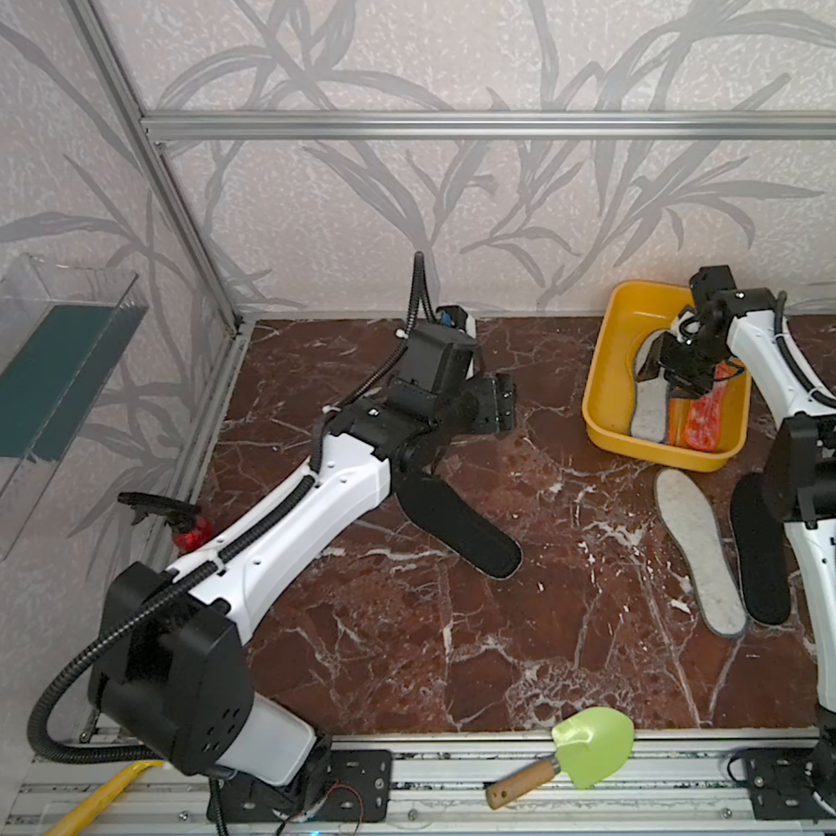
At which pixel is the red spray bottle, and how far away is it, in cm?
(143, 505), 80.1 cm
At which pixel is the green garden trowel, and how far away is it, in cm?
(594, 746), 77.7 cm
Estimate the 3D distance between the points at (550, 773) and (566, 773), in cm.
2.0
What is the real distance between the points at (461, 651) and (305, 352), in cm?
60.5
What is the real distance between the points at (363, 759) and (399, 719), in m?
0.058
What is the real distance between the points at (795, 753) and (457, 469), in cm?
56.9
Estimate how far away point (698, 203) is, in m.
1.089
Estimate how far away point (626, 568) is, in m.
0.917
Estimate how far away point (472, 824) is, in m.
0.726
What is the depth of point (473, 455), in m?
1.042
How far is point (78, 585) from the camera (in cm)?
85.3
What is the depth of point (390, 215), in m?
1.100
